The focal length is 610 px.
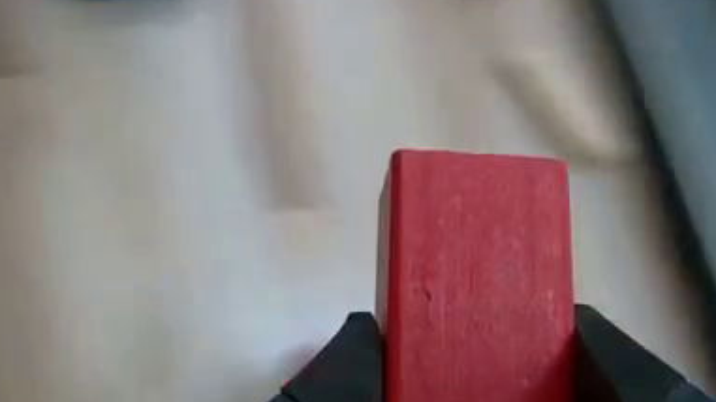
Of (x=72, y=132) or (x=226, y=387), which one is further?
(x=72, y=132)

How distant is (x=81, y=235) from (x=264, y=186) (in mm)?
84

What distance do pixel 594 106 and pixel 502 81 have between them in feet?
0.198

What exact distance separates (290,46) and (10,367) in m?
0.202

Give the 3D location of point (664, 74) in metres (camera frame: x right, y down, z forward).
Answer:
(0.201, -0.083, 0.396)

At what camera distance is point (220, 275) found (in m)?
0.281

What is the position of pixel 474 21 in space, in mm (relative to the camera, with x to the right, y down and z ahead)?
(70, -107, 369)

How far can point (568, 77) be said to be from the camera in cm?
37.0

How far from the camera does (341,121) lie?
0.324m

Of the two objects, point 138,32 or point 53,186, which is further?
point 138,32

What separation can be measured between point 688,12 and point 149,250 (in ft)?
1.293

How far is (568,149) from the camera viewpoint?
1.151 ft

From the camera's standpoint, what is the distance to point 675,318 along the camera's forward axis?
0.326m

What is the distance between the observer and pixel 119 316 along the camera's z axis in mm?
264

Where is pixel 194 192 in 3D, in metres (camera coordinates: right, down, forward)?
(-0.077, -0.004, 0.292)

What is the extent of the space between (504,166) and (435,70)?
260mm

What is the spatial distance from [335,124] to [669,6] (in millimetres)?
271

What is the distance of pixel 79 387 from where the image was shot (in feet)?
0.822

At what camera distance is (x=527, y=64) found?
0.366 metres

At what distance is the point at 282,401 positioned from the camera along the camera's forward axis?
73 millimetres

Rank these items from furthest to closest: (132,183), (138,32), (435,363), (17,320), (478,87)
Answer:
(478,87)
(138,32)
(132,183)
(17,320)
(435,363)

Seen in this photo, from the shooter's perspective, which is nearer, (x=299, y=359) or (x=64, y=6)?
(x=299, y=359)

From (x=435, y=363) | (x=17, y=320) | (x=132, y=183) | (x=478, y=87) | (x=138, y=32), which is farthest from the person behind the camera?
(x=478, y=87)
